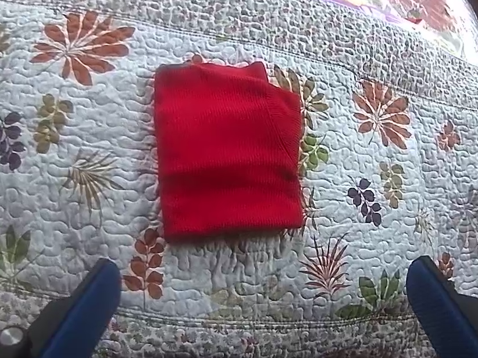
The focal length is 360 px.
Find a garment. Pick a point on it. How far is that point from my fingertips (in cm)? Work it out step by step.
Where the fingertips would meet: at (264, 248), depth ≈ 13.1 cm
Garment: at (229, 131), depth ≈ 52.9 cm
Ahead = object depth − fingertip depth = 52.9 − 13.1 = 39.8 cm
Right of the fingertips ≈ -5.3 cm
Down from the fingertips ≈ -7.2 cm
Straight-line distance = √(ahead² + right² + down²) = √(39.8² + (-5.3)² + (-7.2)²) = 40.8 cm
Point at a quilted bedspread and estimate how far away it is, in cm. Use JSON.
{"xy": [3, 164], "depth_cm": 40.6}
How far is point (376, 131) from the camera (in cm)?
66.5
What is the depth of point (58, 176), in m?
0.44
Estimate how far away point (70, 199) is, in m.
0.43
